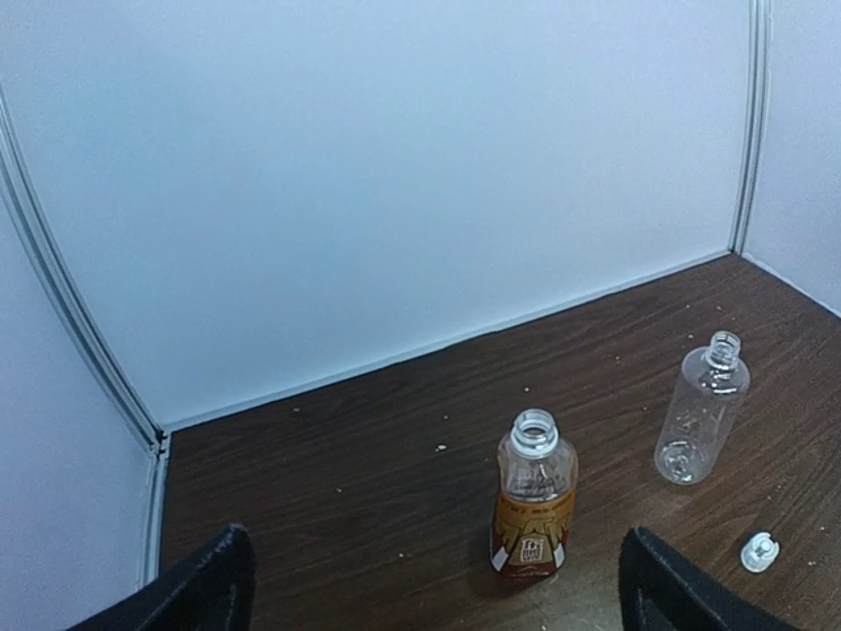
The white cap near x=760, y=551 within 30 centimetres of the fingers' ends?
no
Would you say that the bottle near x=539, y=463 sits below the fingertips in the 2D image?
no
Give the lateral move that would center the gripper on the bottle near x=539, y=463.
right: 6.8 centimetres
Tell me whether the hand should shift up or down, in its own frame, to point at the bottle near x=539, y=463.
down
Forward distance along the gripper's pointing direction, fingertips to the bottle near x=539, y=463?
15.4 centimetres
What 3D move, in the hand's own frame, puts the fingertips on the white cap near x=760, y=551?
right: 30.3 centimetres, then down: 22.4 centimetres, then forward: 12.6 centimetres
